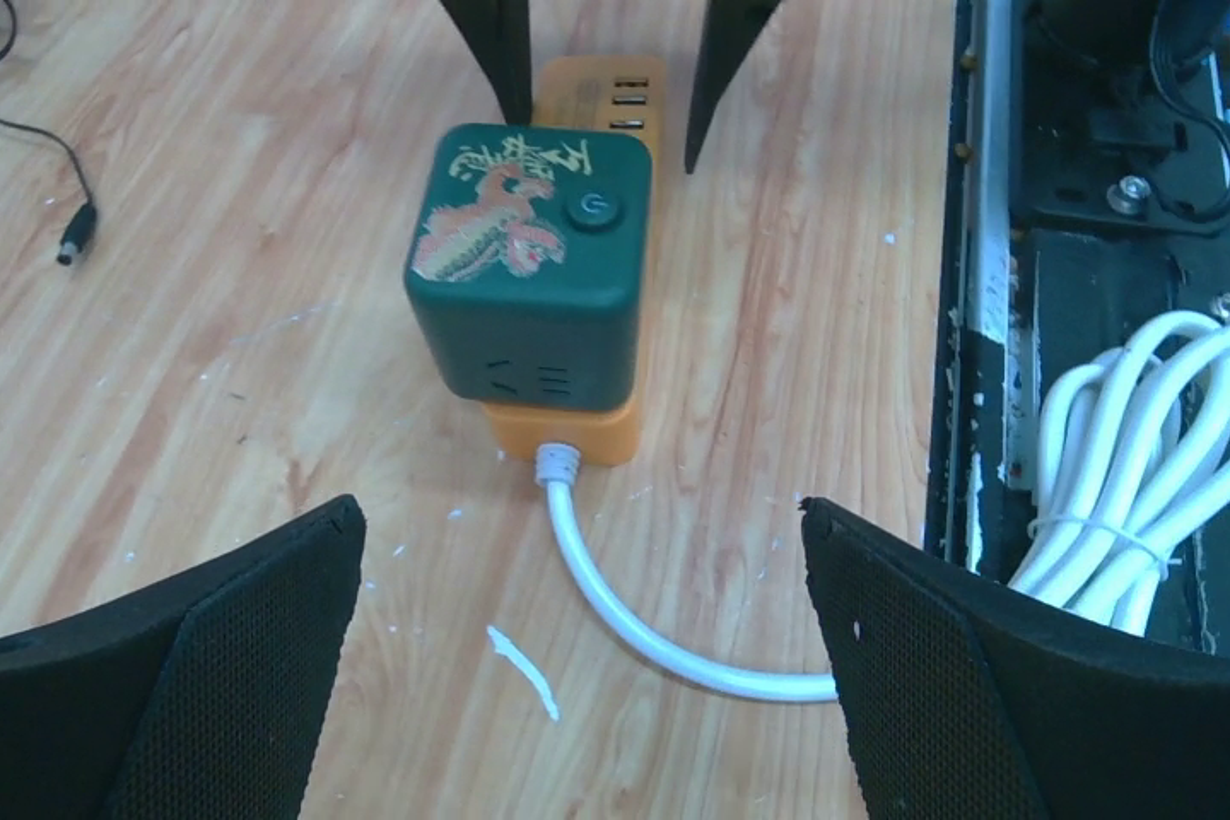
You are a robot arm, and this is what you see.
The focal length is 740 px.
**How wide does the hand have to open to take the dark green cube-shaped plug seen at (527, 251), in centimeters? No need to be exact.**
5

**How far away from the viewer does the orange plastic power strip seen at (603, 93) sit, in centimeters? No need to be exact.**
30

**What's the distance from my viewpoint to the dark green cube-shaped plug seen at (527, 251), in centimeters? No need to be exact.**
17

